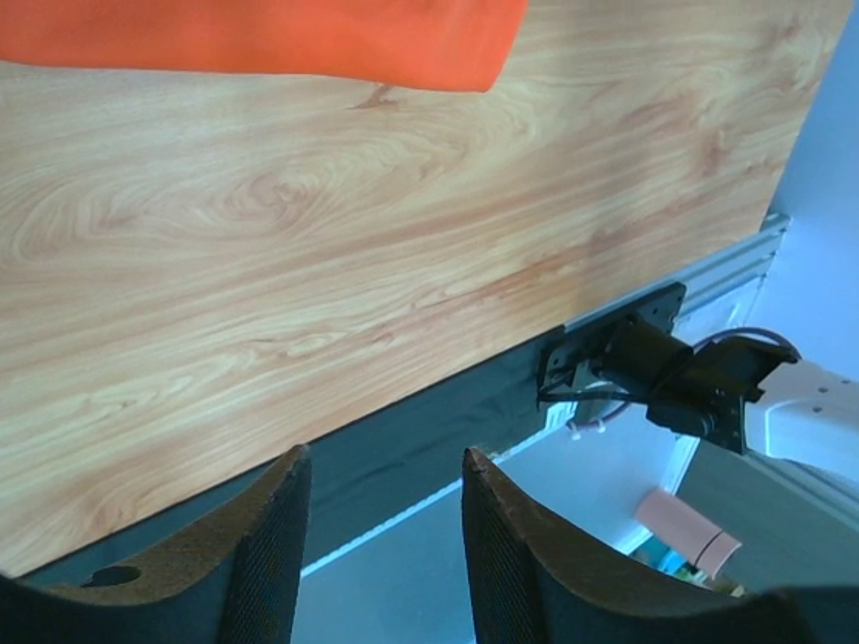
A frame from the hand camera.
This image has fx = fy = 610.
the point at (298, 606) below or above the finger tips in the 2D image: Below
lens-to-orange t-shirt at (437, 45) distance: 10.5 inches
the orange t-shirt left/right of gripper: Right
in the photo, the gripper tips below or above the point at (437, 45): Below
